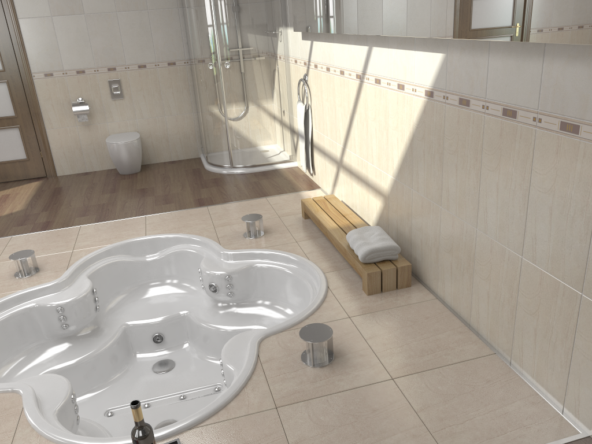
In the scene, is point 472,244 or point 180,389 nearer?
point 472,244

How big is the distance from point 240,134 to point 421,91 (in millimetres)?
2726

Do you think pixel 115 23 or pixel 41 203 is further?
pixel 115 23

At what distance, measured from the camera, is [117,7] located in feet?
16.7

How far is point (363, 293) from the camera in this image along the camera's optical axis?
9.17 feet

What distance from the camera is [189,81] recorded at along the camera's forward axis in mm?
5515

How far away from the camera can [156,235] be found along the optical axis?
12.2 feet

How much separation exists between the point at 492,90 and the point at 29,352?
114 inches

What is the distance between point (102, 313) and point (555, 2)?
312 cm

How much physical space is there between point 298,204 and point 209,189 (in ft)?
3.19

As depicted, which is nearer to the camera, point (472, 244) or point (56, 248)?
point (472, 244)

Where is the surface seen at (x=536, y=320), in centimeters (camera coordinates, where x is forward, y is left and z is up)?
(197, -93, -38)

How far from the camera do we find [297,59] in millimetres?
4599

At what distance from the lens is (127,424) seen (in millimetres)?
2891

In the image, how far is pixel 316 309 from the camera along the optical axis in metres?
2.67

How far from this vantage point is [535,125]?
5.93ft

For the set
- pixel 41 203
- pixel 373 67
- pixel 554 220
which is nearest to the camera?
pixel 554 220

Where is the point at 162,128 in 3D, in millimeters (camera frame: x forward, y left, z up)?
(5609, 1464, 1028)

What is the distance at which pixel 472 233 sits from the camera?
7.56ft

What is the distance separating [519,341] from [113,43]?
4.75 meters

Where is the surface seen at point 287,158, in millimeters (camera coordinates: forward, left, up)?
(5190, 91, 641)

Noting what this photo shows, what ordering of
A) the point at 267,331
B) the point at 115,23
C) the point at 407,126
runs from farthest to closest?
the point at 115,23 > the point at 407,126 > the point at 267,331

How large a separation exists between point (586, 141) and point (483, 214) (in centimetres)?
64
